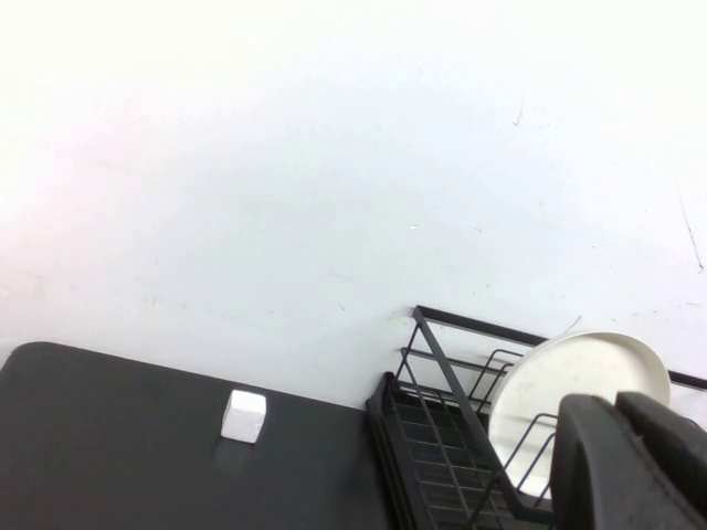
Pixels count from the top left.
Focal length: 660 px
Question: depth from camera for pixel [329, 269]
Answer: Looks like 73.3 cm.

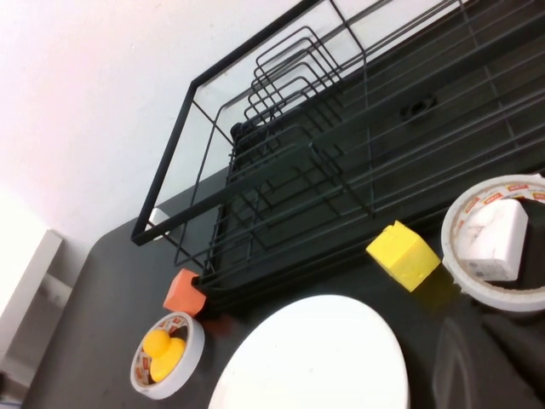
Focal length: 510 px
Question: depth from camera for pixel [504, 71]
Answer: Looks like 49.3 cm.

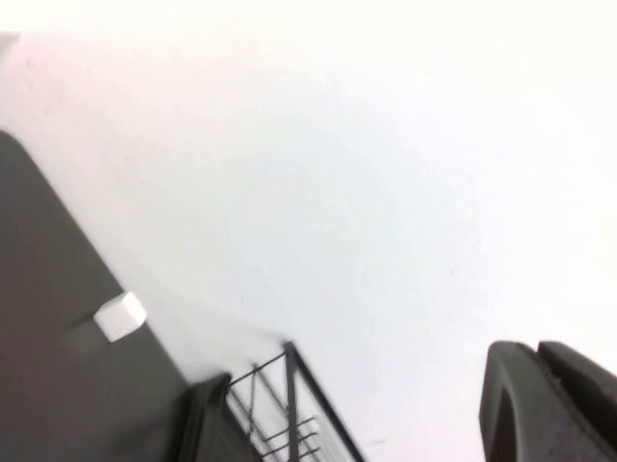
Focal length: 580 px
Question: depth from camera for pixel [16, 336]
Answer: Looks like 47.9 cm.

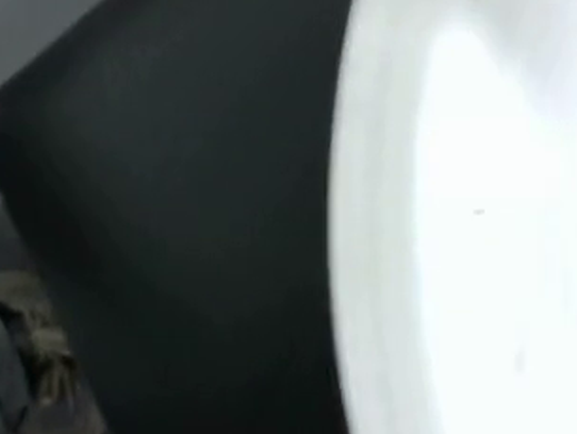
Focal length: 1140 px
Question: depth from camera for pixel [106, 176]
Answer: Looks like 58.9 cm.

